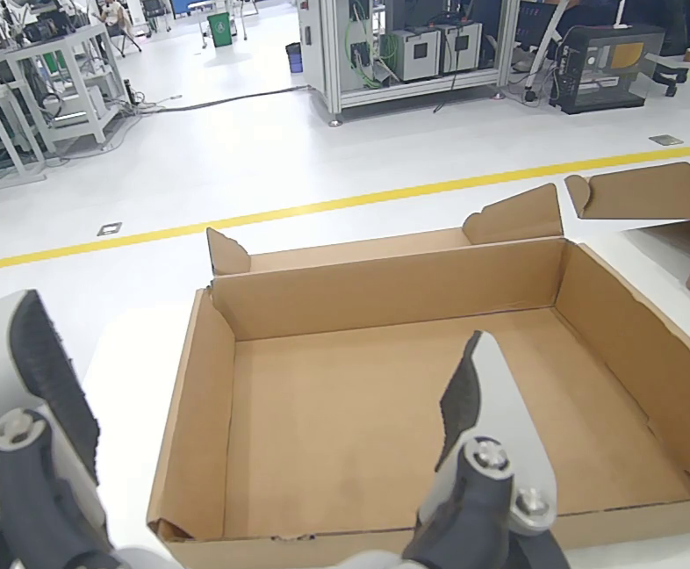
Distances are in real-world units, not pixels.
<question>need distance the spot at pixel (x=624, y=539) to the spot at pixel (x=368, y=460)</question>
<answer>14.9 centimeters</answer>
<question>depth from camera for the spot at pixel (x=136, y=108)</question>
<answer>377.5 centimeters</answer>
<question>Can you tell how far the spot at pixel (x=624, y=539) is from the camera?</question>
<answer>25.1 centimeters</answer>
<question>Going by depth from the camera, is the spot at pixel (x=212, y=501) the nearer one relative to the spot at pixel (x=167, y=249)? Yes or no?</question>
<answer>Yes</answer>
